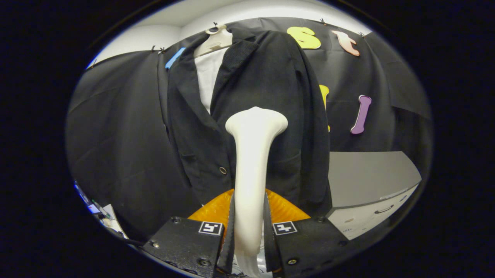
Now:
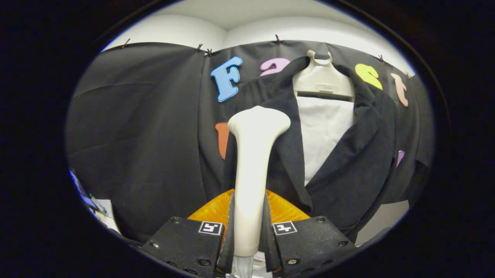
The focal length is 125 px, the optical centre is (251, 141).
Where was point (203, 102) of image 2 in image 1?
[163, 91]
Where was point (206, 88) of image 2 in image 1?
[163, 79]
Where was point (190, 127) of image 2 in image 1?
[155, 114]
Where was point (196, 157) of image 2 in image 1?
[166, 138]
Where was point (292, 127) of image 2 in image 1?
[188, 77]
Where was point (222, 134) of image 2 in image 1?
hidden
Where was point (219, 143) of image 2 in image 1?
hidden
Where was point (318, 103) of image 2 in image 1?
[205, 57]
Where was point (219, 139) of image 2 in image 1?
hidden
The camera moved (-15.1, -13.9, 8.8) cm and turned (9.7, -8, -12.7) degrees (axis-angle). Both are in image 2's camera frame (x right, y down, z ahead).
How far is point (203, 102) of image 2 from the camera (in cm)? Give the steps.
Same point in image 1: (163, 91)
Lens distortion: too large to triangulate
Depth by eye ≈ 76.2 cm
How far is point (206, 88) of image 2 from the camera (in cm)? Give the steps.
Same point in image 1: (163, 79)
Lens distortion: too large to triangulate
Depth by eye ≈ 75.2 cm
